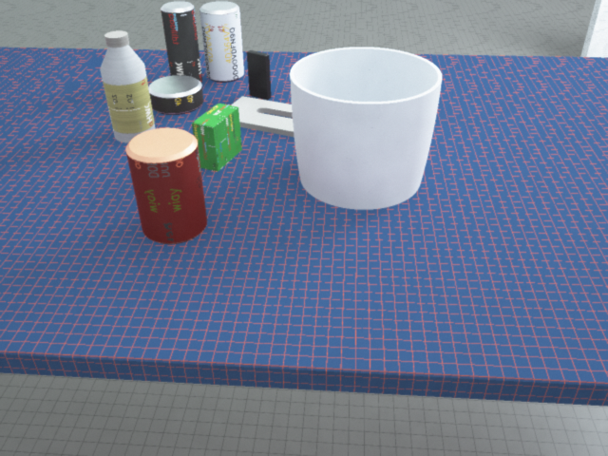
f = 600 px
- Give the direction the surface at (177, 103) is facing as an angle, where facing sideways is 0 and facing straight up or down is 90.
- 0 deg.
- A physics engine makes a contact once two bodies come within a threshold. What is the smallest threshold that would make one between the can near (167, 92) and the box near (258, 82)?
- 7.7 centimetres.
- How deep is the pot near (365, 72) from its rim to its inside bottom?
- 13.4 centimetres.
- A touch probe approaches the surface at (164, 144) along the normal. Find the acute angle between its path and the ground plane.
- 90 deg.
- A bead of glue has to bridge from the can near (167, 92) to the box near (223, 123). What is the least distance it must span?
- 12.6 centimetres.
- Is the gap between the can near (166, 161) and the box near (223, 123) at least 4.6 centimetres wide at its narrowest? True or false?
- True.
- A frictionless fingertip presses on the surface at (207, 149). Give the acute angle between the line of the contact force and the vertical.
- 90 deg.
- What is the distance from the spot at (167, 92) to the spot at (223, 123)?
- 19.5 centimetres.
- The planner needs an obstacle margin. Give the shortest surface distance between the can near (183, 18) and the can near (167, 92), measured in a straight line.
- 1.7 centimetres.
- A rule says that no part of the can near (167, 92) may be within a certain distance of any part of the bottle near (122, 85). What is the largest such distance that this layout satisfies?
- 3.9 centimetres.
